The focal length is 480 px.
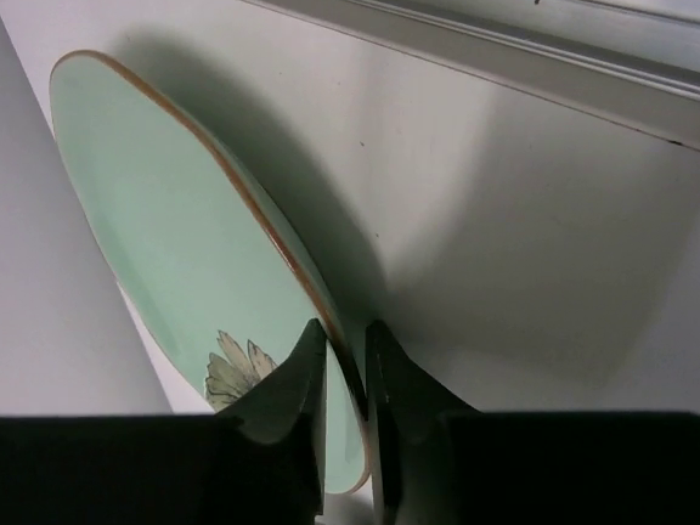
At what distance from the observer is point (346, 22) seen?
9.7 centimetres

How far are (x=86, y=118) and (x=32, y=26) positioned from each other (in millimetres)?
87

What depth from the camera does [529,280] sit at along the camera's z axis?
9.8 cm

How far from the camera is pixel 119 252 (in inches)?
10.00

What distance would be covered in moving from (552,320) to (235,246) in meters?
0.111

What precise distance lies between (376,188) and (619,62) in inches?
2.29

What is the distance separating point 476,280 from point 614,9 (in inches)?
2.30

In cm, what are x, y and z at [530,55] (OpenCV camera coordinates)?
(3.1, -3.6, 8.1)

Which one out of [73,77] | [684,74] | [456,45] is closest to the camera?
[684,74]

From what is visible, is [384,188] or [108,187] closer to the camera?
[384,188]

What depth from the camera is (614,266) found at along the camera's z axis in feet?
0.272

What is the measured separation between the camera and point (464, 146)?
0.299ft

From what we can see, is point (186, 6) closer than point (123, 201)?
Yes

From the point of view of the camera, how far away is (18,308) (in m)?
0.424

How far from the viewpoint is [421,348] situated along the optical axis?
0.448 ft

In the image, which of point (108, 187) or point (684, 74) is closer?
point (684, 74)

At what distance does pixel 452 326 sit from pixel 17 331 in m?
0.454

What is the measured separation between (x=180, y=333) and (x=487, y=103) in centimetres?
22.3

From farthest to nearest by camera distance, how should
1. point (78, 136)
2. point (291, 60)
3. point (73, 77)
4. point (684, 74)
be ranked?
1. point (78, 136)
2. point (73, 77)
3. point (291, 60)
4. point (684, 74)

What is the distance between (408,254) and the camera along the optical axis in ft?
0.394

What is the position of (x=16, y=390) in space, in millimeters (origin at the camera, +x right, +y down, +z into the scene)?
(-323, 124, 465)

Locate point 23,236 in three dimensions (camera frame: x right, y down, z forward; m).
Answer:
(-0.269, -0.022, 0.394)

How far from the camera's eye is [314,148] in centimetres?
12.5
